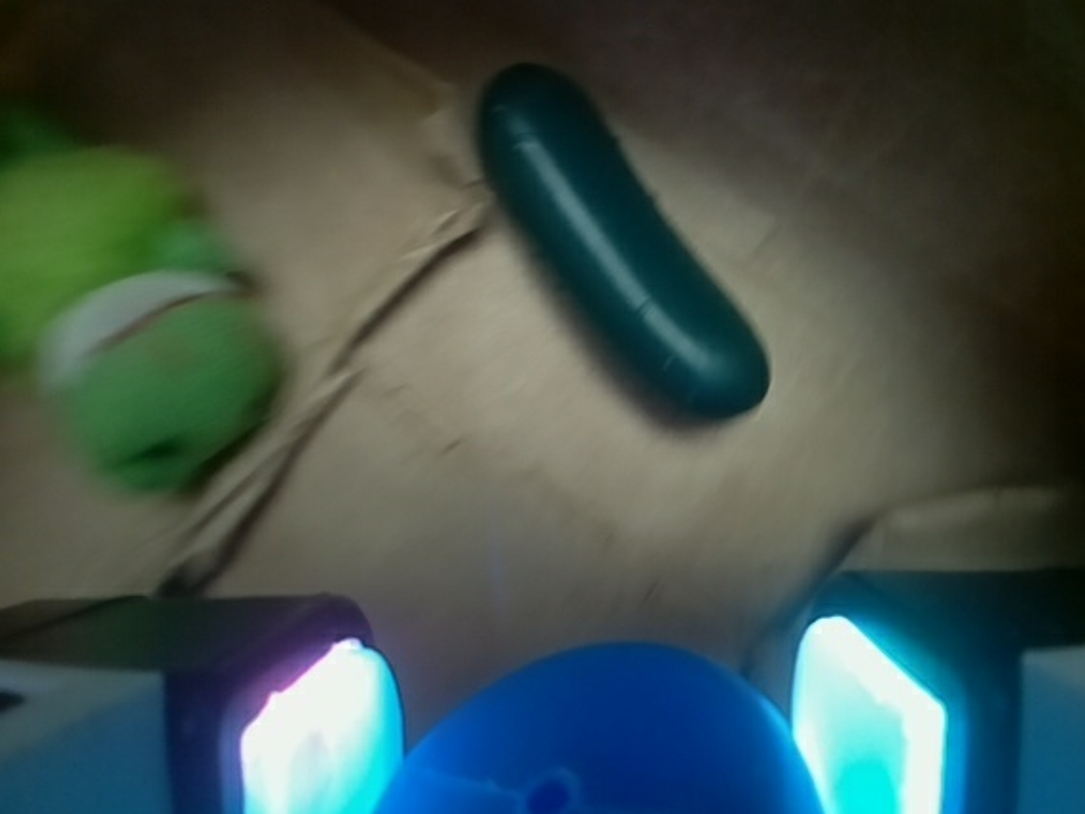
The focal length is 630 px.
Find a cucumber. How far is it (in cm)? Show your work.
Pixel: (558, 169)
Edge pixels: (495, 78), (731, 416)
Size in pixels = sqrt((731 - 495)^2 + (416 - 78)^2) = 412 px
Real size ≈ 7.2 cm
Distance = focal length * real size / size in pixels = 630 * 7.2 / 412 = 11.0 cm
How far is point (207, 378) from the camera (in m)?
0.098
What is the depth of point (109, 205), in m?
0.096
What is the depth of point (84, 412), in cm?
9.2
